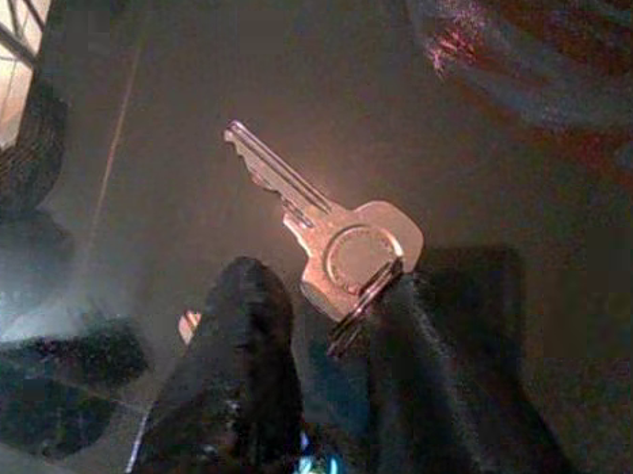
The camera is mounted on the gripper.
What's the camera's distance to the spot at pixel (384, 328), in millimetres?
81
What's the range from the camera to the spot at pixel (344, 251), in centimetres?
10.5
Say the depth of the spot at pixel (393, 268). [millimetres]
103
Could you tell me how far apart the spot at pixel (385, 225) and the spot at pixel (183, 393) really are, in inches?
2.2
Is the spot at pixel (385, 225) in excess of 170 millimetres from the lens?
No.
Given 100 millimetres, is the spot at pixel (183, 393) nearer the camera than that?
Yes.
